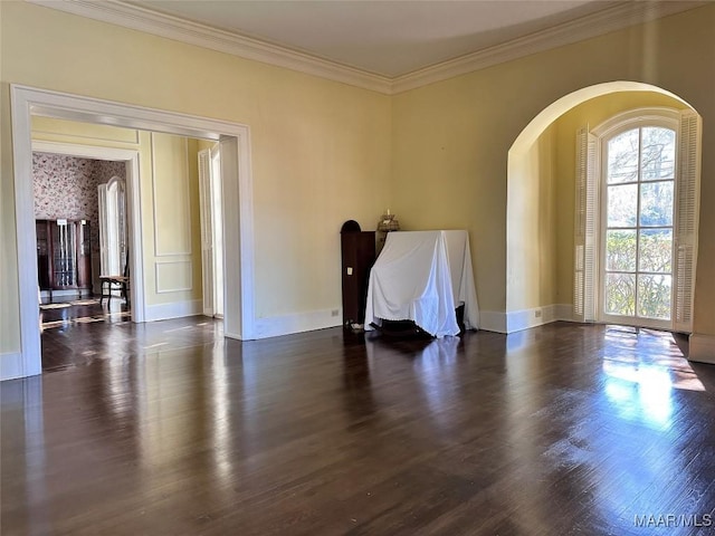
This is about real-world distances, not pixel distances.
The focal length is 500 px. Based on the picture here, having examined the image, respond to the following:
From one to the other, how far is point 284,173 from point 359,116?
54.9 inches

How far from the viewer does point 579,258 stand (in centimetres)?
632

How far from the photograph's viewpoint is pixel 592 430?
2783mm

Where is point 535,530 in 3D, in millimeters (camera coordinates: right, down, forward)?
(648, 957, 1830)

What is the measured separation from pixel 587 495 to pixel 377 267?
12.5 feet

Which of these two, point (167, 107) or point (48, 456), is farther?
point (167, 107)

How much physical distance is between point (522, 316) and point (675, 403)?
268 cm

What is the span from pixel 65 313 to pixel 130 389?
16.1 ft

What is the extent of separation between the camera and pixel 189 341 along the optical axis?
5.44 metres

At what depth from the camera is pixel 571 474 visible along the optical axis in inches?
89.3

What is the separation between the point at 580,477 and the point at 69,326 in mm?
6255

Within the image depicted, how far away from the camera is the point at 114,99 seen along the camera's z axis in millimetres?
4402

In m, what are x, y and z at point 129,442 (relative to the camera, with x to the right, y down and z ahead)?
(-1.22, 0.94, 2.70)

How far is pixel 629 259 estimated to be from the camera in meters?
6.02

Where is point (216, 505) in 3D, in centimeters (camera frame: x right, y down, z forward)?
(-57, 96, 204)

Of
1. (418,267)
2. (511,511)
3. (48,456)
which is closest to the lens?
(511,511)

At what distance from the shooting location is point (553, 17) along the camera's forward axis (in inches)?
185

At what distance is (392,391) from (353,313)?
2.53 meters

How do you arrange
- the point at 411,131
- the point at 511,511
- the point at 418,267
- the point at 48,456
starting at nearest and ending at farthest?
the point at 511,511 < the point at 48,456 < the point at 418,267 < the point at 411,131

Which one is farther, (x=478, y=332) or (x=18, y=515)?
(x=478, y=332)

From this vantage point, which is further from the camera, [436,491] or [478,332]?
[478,332]

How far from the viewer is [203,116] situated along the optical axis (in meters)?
4.96

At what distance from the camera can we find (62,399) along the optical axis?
11.3 ft
